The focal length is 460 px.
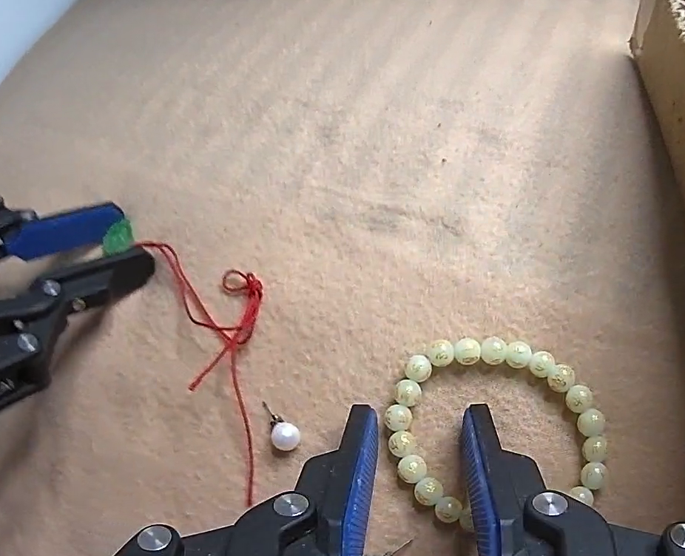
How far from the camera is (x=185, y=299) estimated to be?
0.16 meters

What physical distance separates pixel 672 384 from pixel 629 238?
50 mm

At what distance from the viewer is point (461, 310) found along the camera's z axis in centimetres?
13.3

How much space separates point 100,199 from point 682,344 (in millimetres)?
254

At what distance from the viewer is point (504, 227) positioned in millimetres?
141

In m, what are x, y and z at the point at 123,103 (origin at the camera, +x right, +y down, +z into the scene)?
(-0.137, -0.105, 0.241)

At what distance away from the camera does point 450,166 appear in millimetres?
157

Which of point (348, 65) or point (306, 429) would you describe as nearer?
point (306, 429)

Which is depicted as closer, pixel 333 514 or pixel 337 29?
pixel 333 514

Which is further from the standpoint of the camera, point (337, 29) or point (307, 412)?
point (337, 29)

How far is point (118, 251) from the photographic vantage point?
0.18 meters

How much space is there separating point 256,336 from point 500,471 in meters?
0.09

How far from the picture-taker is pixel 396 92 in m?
0.18

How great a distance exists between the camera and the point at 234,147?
0.19m

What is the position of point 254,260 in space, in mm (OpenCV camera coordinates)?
(-32, -6, 162)

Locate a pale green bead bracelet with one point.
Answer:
(504, 416)

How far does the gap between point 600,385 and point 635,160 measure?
8.7 cm

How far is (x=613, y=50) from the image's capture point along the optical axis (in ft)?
0.55
